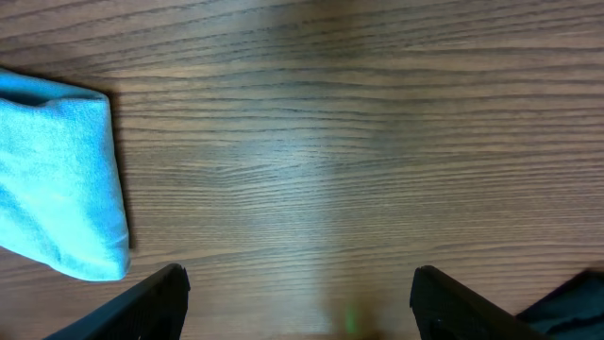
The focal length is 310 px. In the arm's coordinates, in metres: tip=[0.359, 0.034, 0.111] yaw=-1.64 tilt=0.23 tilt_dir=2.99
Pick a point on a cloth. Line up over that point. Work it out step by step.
Cloth: pixel (63, 228)
Spot straight below the gripper: (304, 108)
Offset right in the picture: about -0.168 m
Offset up in the picture: about -0.078 m
Picture right, in the arm's axes = (cos(yaw), sin(yaw)) = (cos(-1.64), sin(-1.64)) = (-0.069, -0.998)
Picture up, in the arm's axes = (-sin(yaw), cos(yaw)) = (0.998, -0.069)
Move = offset right * picture right + offset up * picture up = -0.168 * (-0.069, -0.998) + (-0.078) * (0.998, -0.069) = (-0.066, 0.173) m
Goal = tip + move = (0.359, 0.034) + (-0.066, 0.173) = (0.293, 0.207) m
Distance to move = sqrt((-0.066)^2 + 0.173^2) = 0.185 m
Lined up to begin with (within 0.02 m)? 0.185 >= 0.02, so no
